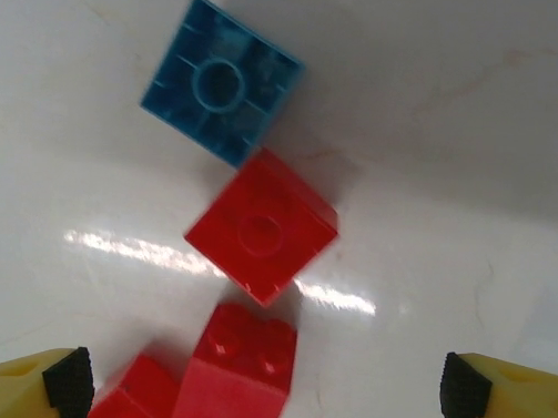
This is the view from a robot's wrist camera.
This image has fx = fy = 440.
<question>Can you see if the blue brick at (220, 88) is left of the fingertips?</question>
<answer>Yes</answer>
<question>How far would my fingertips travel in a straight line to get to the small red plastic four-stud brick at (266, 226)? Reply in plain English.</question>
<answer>The fingertips are 4.1cm from the small red plastic four-stud brick at (266, 226).</answer>
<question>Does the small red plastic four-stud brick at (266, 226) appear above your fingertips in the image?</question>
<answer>Yes.</answer>
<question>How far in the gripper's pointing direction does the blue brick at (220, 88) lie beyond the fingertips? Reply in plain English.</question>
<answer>4.9cm.</answer>
